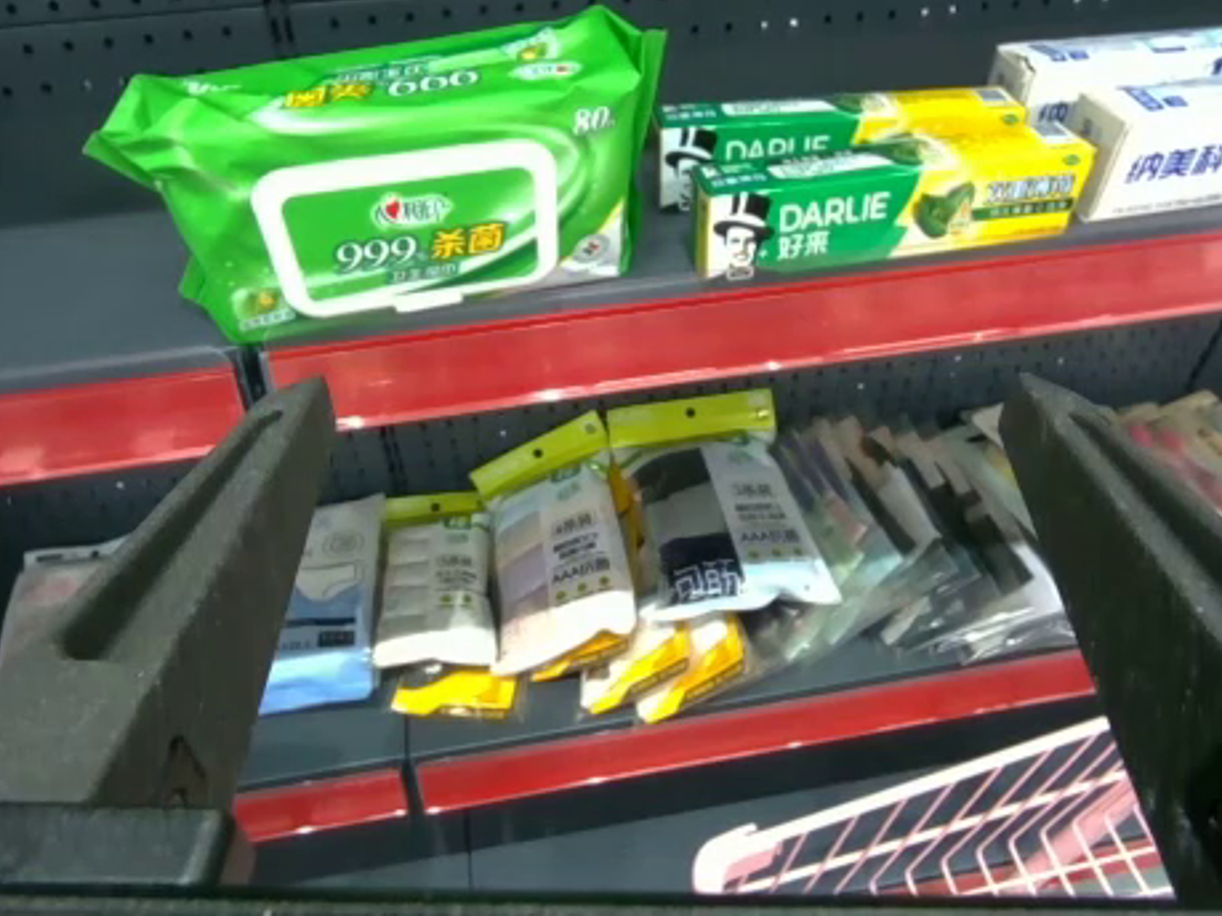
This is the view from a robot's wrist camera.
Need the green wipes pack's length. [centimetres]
The estimate for the length of the green wipes pack is 19.0 centimeters.
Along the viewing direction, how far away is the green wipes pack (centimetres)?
The distance between the lens and the green wipes pack is 33.9 centimeters.
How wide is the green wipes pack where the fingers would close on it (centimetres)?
A grasp on the green wipes pack requires a jaw opening of about 11.0 centimeters.
